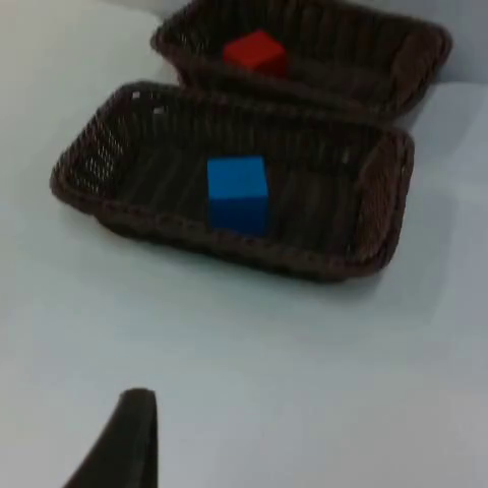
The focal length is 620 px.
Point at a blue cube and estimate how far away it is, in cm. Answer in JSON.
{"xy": [238, 190], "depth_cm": 52.1}
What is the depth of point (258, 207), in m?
0.525
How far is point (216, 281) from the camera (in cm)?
53.6
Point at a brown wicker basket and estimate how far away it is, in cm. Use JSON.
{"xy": [132, 172], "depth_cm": 61.8}
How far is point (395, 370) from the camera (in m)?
0.468
